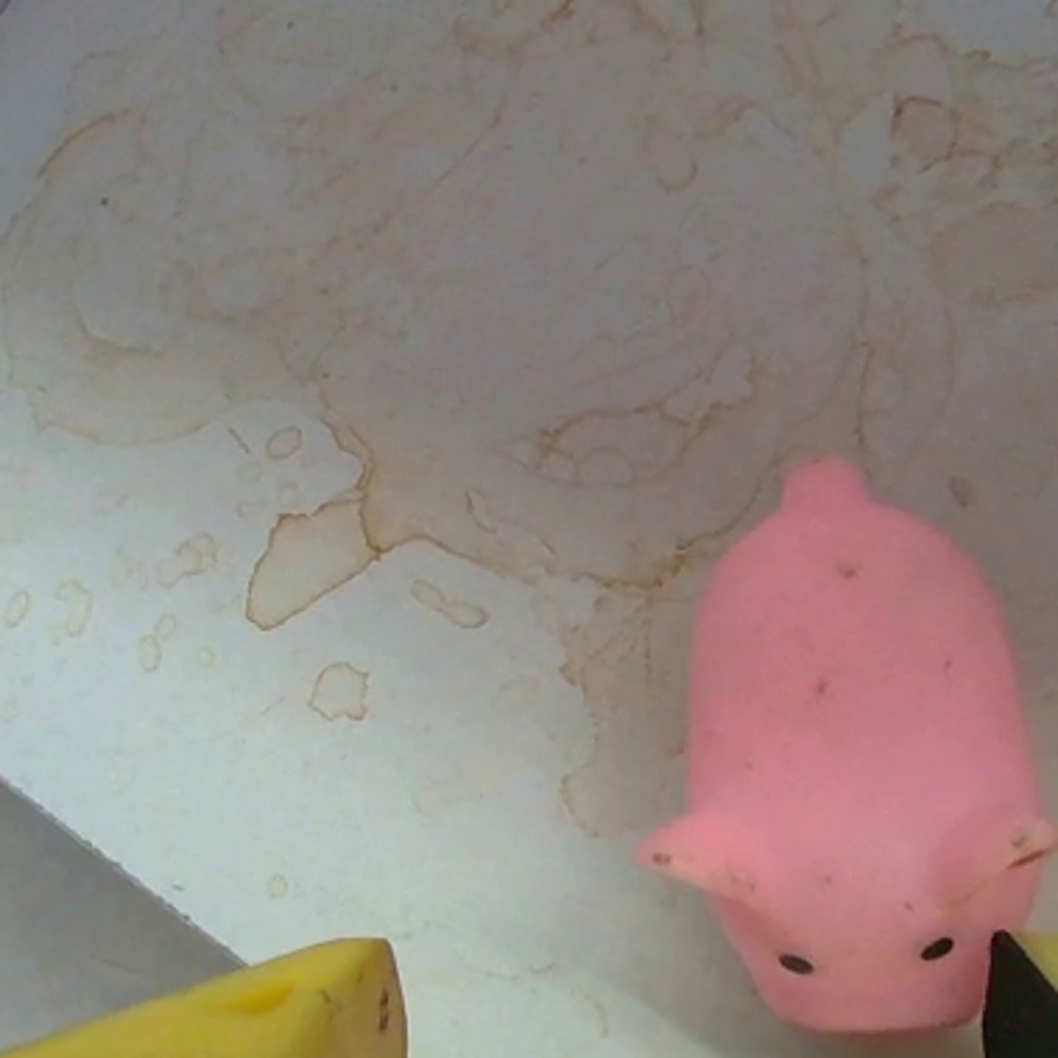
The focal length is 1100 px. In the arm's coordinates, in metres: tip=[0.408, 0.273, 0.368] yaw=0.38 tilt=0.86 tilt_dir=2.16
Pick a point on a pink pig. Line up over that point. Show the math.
Pink pig: pixel (855, 743)
Spot straight below the gripper: (736, 995)
Error right in the image ≈ 0.015 m
Error up in the image ≈ 0.020 m
Image right, in the arm's axes = (cos(yaw), sin(yaw)) = (cos(0.38), sin(0.38)) = (0.929, 0.371)
Image up, in the arm's axes = (-sin(yaw), cos(yaw)) = (-0.371, 0.929)
Move = error right · image right + error up · image up = 0.015 · (0.929, 0.371) + 0.020 · (-0.371, 0.929) = (0.007, 0.024) m
Goal = tip + move = (0.408, 0.273) + (0.007, 0.024) = (0.415, 0.297) m
Distance to move = √(0.007² + 0.024²) = 0.025 m
Lined up already (within 0.02 m)? 0.025 ≥ 0.02, so no
